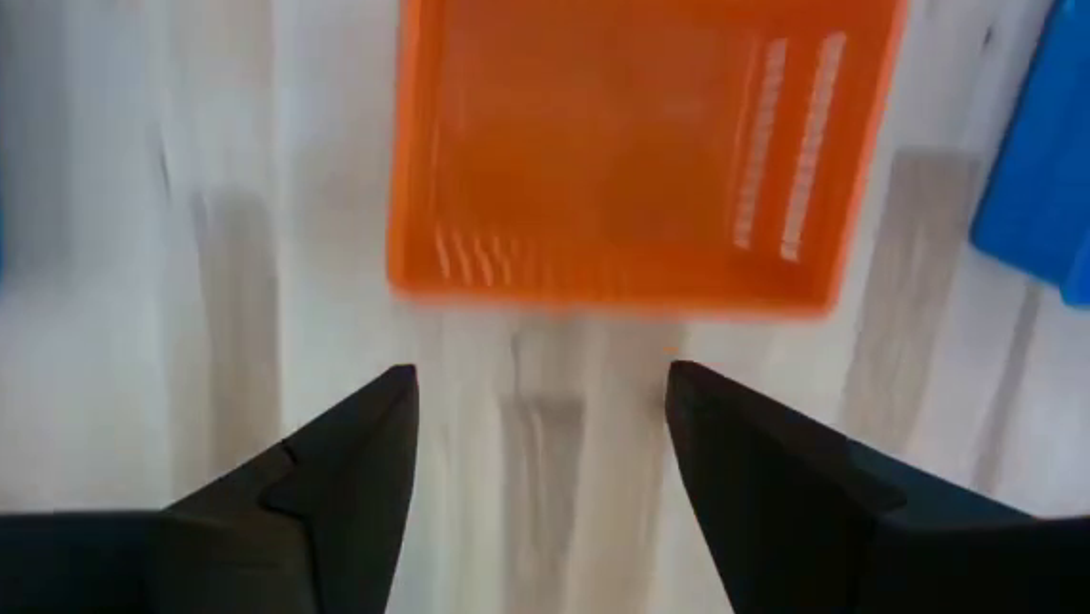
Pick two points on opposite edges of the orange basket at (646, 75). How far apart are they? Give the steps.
Actual size ≈ 15.0 cm
Edges: (398, 108), (873, 137)
Apparent size = √((873 − 398)² + (137 − 108)²) = 476 px
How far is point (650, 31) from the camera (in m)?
0.233
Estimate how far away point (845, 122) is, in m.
0.203
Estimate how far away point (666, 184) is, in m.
0.254
